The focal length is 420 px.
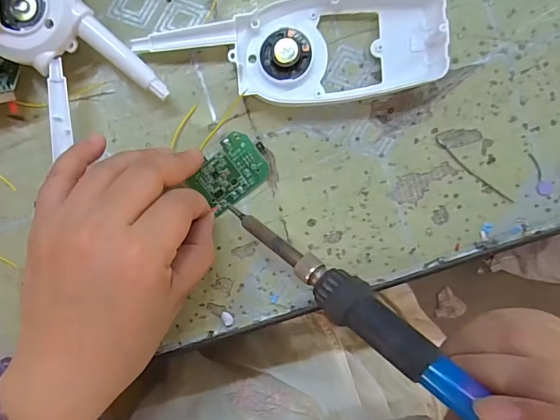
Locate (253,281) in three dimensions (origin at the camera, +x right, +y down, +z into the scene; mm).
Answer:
(-17, 42, 245)

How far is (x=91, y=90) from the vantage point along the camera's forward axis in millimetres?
237

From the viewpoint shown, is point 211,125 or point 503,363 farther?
point 211,125

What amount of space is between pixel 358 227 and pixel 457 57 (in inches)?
4.39

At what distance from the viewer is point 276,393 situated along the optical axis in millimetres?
309

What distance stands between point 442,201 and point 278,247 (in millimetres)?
107

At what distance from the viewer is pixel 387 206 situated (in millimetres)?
254

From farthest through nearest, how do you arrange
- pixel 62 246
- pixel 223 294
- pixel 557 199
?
pixel 557 199
pixel 223 294
pixel 62 246

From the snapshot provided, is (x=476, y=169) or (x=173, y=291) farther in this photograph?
(x=476, y=169)

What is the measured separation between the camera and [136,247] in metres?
0.163

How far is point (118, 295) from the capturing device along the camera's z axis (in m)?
0.158

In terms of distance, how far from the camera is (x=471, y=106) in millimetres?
263

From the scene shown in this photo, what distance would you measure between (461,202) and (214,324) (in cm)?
15.8

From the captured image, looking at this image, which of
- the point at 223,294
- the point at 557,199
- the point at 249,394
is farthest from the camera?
the point at 249,394

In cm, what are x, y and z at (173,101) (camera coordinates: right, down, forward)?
(-6.5, -6.4, 24.4)

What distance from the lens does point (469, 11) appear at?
264 mm

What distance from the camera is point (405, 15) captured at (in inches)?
9.92

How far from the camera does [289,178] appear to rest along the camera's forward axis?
24.9 cm

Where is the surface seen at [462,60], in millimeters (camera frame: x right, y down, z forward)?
(100, -84, 264)

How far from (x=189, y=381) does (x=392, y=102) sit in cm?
24.3

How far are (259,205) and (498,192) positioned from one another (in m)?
0.135

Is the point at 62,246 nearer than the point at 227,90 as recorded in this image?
Yes

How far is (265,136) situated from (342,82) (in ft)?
0.177
